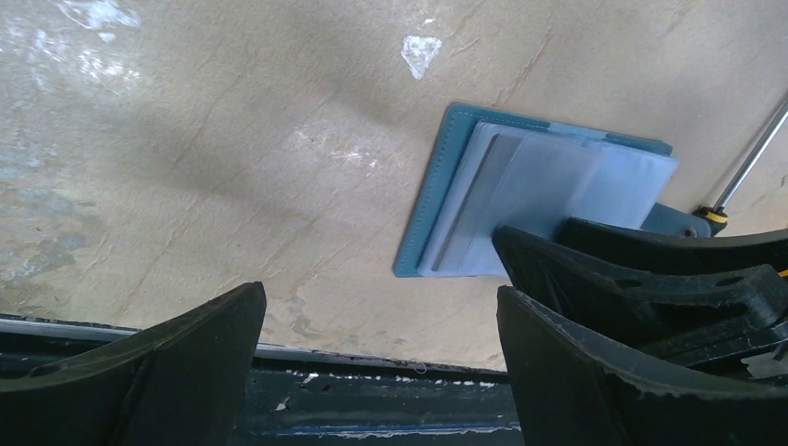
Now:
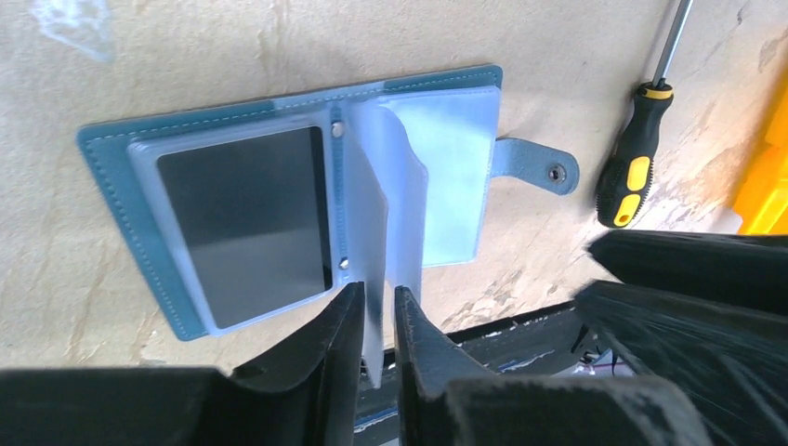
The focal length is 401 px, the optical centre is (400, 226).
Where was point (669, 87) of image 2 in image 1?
[725, 215]
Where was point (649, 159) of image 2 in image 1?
hidden
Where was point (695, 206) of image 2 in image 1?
hidden
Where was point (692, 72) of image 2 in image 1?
[739, 212]
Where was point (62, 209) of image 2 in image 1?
[333, 160]
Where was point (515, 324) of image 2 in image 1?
hidden
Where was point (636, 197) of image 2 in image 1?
hidden
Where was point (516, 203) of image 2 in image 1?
hidden
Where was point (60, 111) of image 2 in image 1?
[376, 99]
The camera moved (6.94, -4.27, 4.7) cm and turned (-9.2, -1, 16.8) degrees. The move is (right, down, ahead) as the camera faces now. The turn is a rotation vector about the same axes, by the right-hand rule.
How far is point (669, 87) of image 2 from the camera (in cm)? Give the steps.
Match in image 1: (725, 215)
Lens distortion: small
Corrected for the turn = (725, 215) rotated by (9.2, 1, -16.8) degrees = (722, 50)
Parallax in x = 722 − 669 = 53 px
Pixels from centre = 722 − 400 = 322 px
Depth = (focal length × move right − pixels from centre × move ahead) ÷ parallax = (401 × 6.94 − 322 × 4.7) ÷ 53 = (2782.94 − 1513.4) ÷ 53 = 1269.54 ÷ 53 = 24.0 cm
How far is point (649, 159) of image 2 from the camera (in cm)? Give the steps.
Match in image 1: hidden, so can't triangulate
Depth ≈ 25.2 cm
